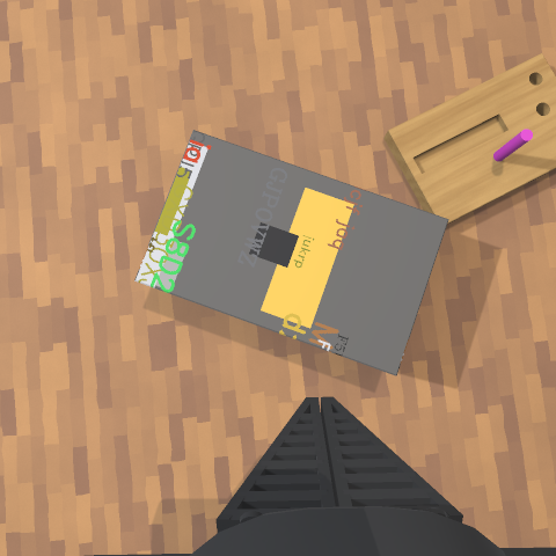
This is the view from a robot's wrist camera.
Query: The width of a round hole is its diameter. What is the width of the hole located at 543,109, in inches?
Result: 0.4 inches
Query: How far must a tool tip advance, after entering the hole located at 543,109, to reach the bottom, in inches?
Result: 0.4 inches
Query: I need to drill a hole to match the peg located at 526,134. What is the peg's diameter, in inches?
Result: 0.3 inches
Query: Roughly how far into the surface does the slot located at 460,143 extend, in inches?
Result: 0.2 inches
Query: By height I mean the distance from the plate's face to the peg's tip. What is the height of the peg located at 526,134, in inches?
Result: 1.4 inches
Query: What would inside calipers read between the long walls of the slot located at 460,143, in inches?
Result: 0.5 inches
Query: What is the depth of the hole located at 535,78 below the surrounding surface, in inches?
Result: 0.4 inches
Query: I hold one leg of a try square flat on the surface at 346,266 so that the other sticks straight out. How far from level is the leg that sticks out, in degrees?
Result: 90°
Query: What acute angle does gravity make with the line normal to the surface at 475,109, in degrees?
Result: 0°
